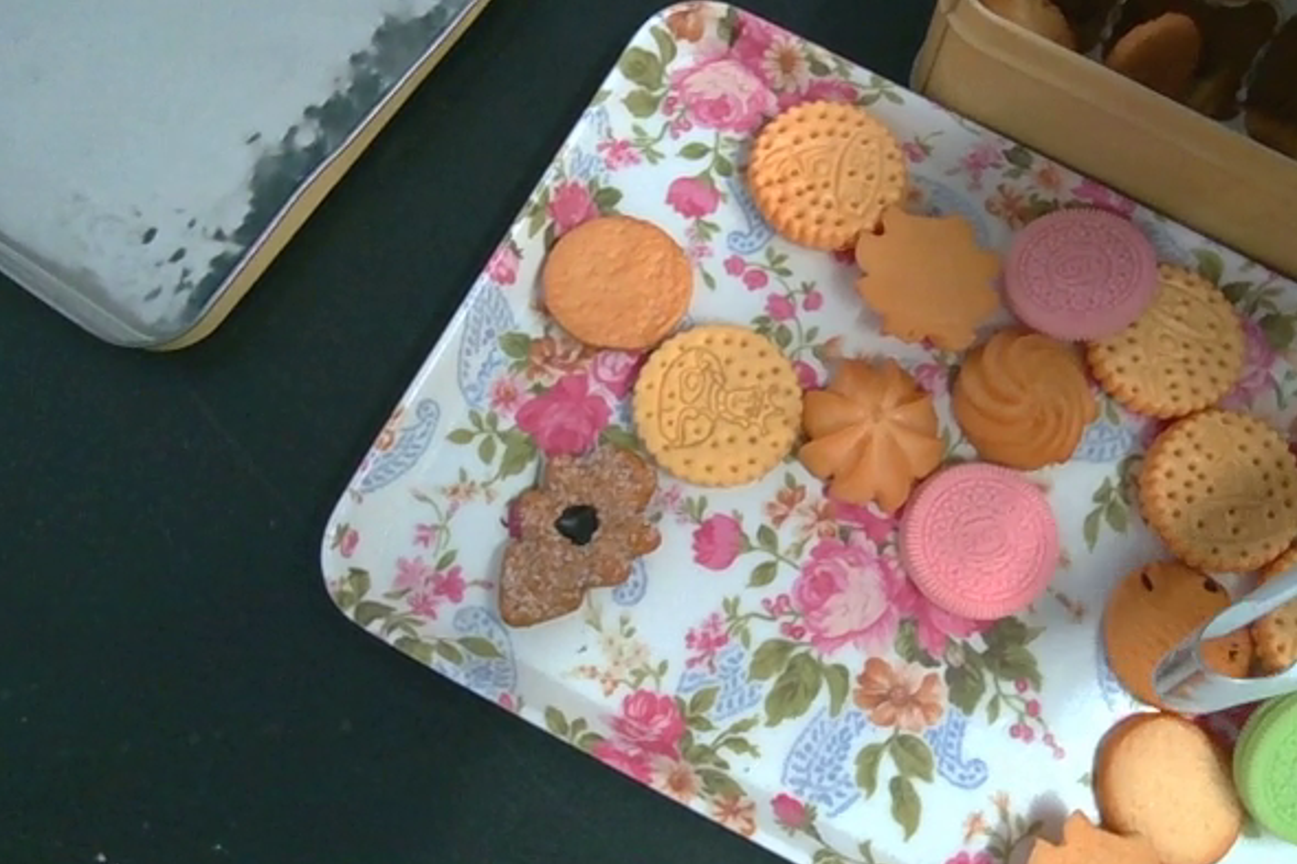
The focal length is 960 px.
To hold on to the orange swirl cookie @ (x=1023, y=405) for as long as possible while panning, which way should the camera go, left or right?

right

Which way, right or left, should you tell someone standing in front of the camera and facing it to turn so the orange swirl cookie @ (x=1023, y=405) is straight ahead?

left

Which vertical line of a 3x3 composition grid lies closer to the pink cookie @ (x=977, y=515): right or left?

right

